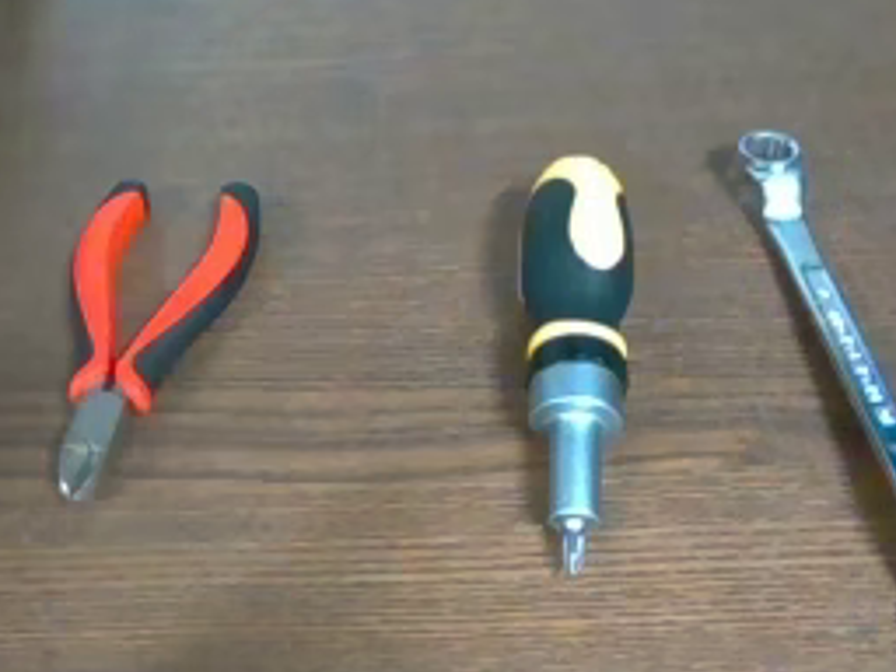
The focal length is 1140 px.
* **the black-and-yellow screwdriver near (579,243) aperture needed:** 0.9in
